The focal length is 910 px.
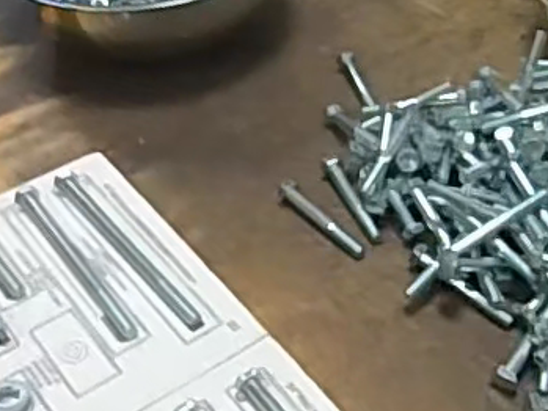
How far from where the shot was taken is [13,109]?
2.544 ft

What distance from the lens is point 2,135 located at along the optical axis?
748mm

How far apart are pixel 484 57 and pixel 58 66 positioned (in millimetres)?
371

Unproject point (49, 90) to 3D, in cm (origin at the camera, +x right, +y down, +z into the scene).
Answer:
(-18.7, -9.7, 78.7)

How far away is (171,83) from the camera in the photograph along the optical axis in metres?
0.785

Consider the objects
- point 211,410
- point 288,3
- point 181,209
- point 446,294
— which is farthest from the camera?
point 288,3

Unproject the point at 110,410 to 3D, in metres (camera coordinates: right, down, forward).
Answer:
(-0.095, 0.120, 0.541)

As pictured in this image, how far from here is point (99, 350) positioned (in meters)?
0.574

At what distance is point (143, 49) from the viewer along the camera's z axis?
78.7 centimetres

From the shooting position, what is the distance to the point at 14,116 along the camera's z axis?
30.13 inches

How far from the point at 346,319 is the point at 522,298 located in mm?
115

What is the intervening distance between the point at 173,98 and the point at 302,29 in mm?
143

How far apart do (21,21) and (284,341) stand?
47.3 centimetres

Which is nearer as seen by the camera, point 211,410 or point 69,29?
point 211,410

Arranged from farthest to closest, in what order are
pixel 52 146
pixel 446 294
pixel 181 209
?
pixel 52 146 > pixel 181 209 > pixel 446 294

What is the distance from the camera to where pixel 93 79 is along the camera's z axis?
2.607ft

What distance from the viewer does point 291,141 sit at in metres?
0.718

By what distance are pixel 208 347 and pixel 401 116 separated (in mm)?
231

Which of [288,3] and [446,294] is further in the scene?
[288,3]

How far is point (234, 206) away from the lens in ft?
2.184

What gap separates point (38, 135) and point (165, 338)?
0.806ft

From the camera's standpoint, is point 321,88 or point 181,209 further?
point 321,88

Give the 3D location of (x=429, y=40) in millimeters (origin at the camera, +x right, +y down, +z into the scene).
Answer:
(140, -150, 818)
